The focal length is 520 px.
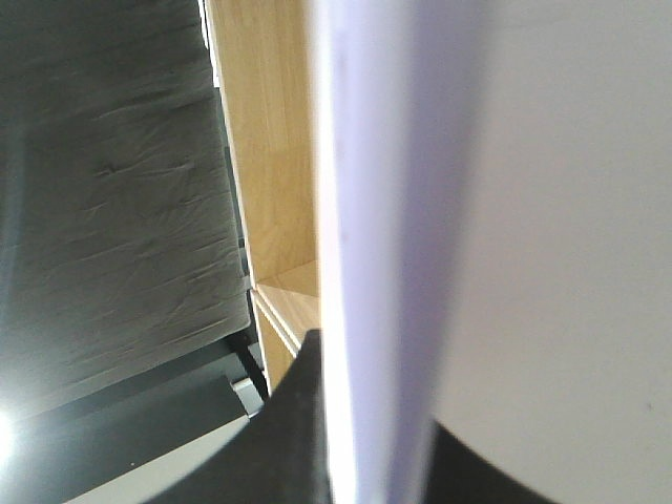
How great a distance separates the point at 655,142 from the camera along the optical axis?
9.60 inches

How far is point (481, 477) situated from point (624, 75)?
244 mm

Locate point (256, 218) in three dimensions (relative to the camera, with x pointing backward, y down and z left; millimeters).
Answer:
(-683, -22, 102)

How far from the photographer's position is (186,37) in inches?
33.41

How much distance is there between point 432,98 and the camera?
0.10 meters

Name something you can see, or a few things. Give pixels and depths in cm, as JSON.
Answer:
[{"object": "paper", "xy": [378, 252], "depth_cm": 9.5}]

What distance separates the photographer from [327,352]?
0.336 ft

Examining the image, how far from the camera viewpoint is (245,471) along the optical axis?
6.5 cm

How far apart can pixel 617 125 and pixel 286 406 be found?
24.1cm

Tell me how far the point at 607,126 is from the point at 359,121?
0.704 ft

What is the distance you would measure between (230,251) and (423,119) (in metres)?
1.20

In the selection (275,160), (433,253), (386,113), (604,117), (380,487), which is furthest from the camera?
(275,160)

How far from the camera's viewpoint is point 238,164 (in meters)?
0.63

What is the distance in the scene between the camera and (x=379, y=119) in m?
0.09

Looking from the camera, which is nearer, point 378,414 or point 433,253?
point 378,414

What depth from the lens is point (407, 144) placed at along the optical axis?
0.306ft

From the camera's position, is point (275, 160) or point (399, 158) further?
point (275, 160)

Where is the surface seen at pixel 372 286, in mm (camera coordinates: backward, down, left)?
(-95, 9, -7)
